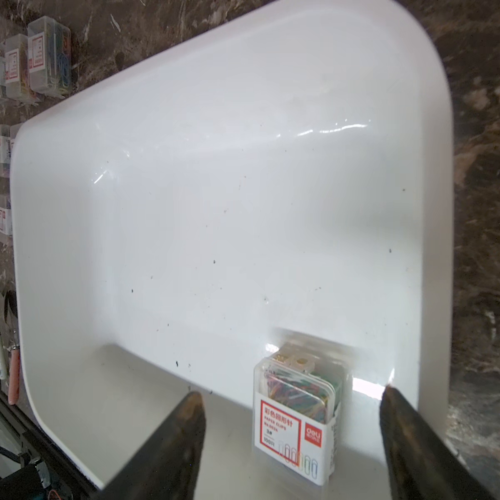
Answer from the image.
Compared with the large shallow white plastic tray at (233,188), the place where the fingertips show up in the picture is lower.
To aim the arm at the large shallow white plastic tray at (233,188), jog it 44 mm left and 34 mm up.
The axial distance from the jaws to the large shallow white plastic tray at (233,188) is 135 mm.
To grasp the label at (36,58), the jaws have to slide left.
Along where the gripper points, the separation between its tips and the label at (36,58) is 309 mm.
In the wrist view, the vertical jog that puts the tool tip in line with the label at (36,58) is 127 mm up.
